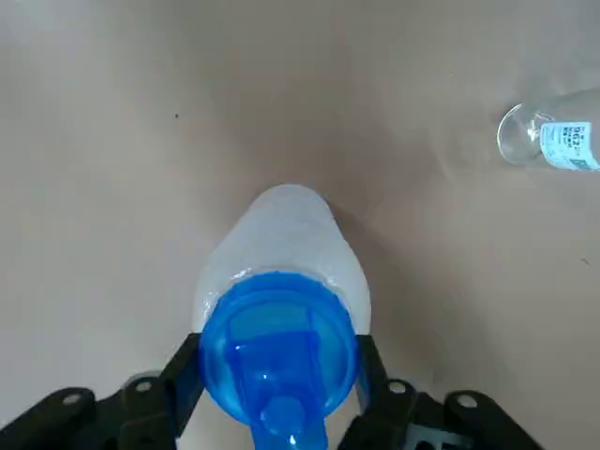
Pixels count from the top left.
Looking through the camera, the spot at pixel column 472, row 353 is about 409 millimetres away.
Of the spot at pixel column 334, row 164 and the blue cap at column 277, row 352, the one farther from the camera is the spot at pixel column 334, row 164.
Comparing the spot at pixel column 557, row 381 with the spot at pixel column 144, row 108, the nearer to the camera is the spot at pixel column 144, row 108.
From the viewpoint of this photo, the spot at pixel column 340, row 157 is 359 millimetres away.
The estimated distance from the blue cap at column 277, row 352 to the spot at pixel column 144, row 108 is 303 millimetres.
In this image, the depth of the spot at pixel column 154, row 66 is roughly 337 millimetres.
